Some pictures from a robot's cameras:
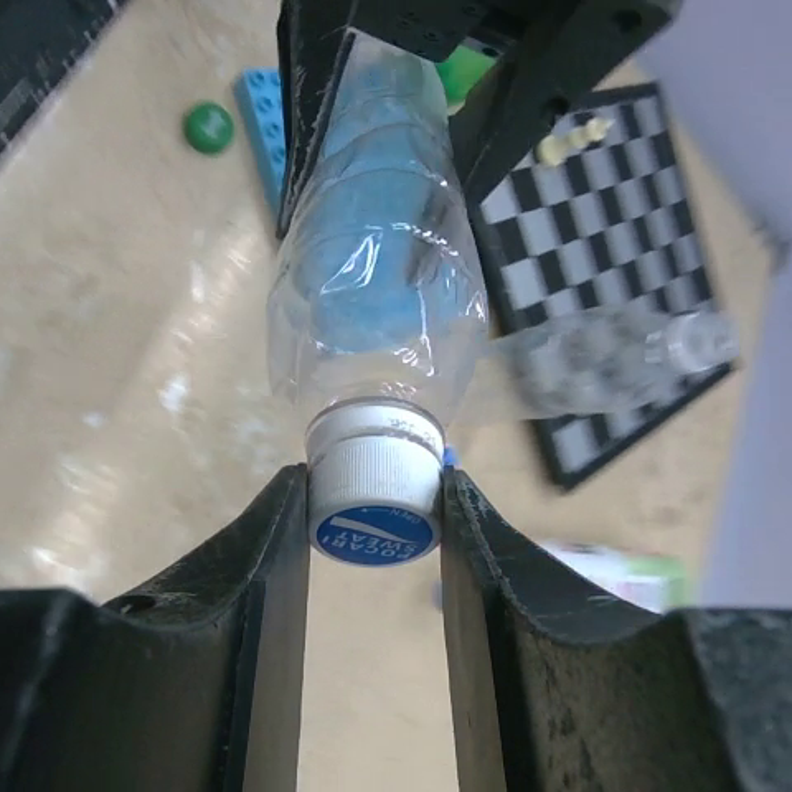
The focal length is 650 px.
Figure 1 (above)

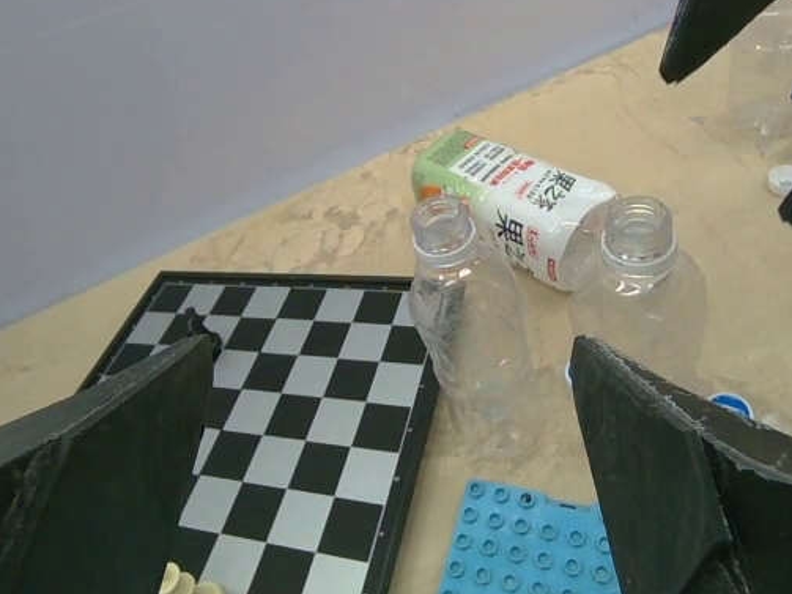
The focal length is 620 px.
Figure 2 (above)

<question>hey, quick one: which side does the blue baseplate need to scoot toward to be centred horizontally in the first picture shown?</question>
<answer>right</answer>
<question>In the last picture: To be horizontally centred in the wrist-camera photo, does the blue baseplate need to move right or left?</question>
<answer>left</answer>
